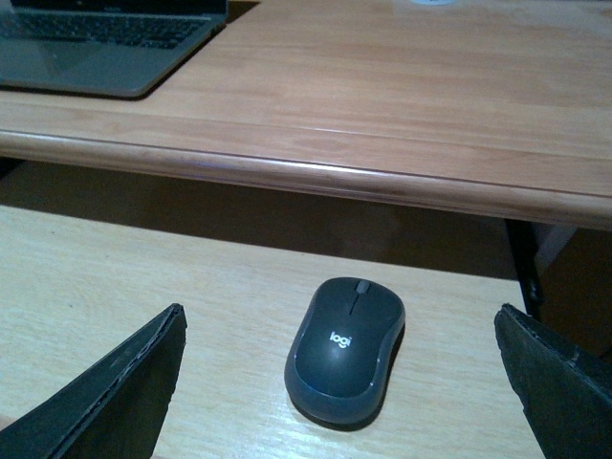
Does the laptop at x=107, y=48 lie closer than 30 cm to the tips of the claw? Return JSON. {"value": false}
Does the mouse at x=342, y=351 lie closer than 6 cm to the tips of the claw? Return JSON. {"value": false}
